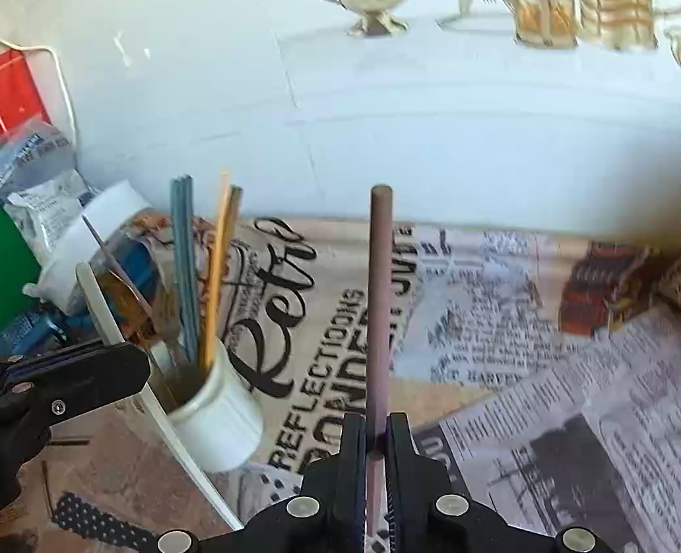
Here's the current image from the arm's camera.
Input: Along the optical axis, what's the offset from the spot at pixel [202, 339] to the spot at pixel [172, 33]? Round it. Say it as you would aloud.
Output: Seven centimetres.
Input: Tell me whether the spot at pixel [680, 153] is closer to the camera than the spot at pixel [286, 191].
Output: Yes.
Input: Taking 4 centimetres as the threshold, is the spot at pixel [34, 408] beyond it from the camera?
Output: Yes.
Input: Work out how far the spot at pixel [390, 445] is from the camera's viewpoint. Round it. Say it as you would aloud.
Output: Ten centimetres.
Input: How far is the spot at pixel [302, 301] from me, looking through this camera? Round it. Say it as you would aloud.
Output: Forty-five centimetres.
